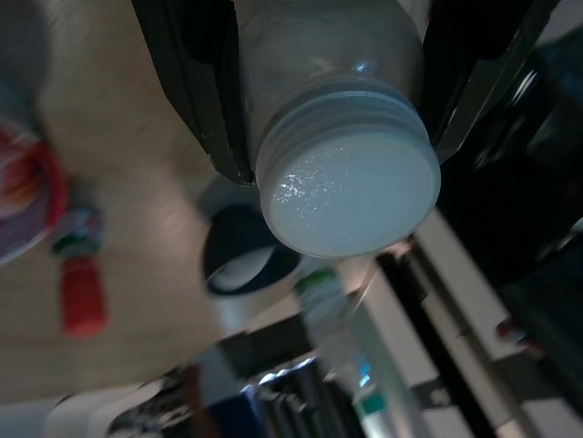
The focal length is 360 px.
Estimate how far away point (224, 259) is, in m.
0.321
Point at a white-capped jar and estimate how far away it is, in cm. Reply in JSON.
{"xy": [342, 157], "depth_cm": 6.5}
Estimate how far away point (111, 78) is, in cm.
19.4
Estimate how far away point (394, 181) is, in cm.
7.1
